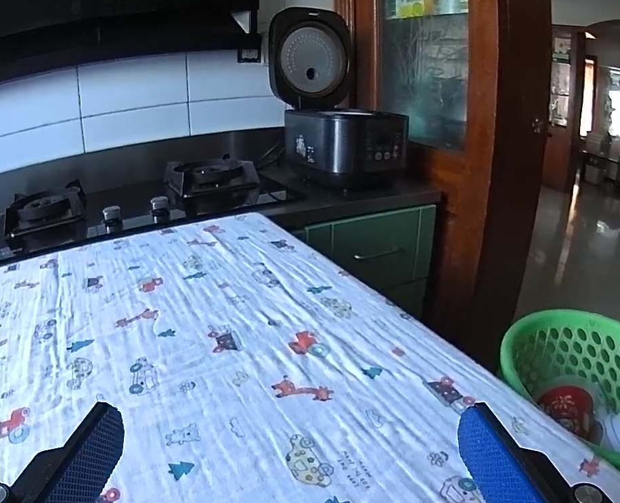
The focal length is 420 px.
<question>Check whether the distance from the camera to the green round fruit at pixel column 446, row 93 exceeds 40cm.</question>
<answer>Not in the image.</answer>
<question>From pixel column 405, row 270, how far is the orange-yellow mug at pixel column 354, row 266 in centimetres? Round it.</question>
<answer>Orange-yellow mug not visible.</answer>
